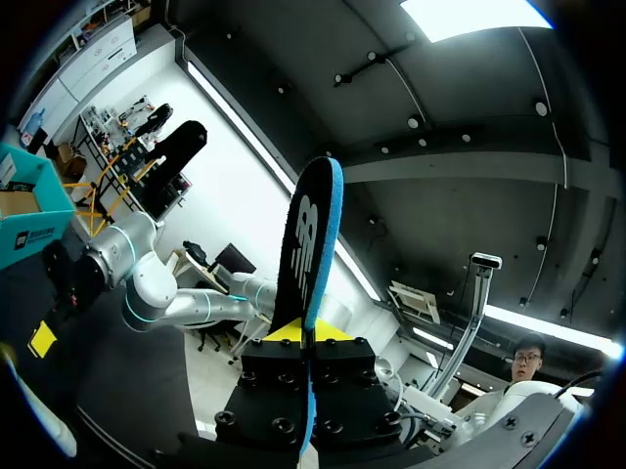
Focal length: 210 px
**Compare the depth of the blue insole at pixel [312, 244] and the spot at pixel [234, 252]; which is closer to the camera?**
The blue insole at pixel [312, 244]

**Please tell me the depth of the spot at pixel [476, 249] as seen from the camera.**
2.31 m

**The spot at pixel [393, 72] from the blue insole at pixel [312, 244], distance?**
2.32 m

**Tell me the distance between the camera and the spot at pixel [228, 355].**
2.43 m

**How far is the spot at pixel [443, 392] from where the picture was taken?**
0.41 m

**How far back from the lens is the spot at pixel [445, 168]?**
1.59 m

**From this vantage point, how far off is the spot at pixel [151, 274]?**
0.30 m

